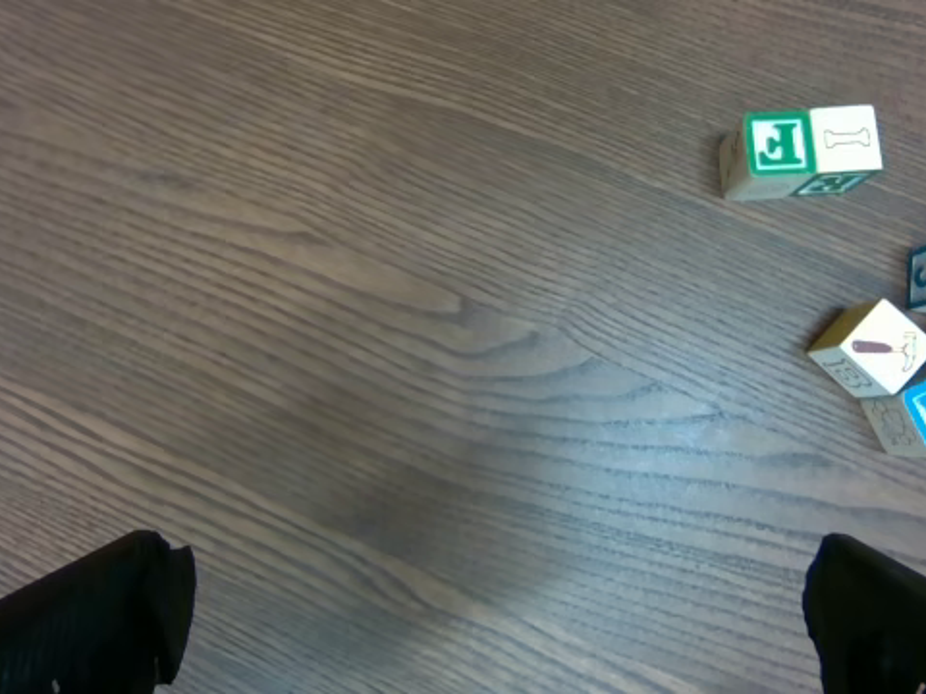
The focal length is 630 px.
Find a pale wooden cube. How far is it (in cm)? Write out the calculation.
Pixel: (872, 347)
Edge pixels: (839, 383), (906, 316)
Size in the image = sqrt((906 - 839)^2 + (383 - 316)^2) = 95 px
True size: about 3.9 cm
Depth = focal length * true size / size in the image = 630 * 3.9 / 95 = 25.9 cm
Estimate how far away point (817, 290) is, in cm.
29.9
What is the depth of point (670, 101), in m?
0.312
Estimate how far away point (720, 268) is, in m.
0.301
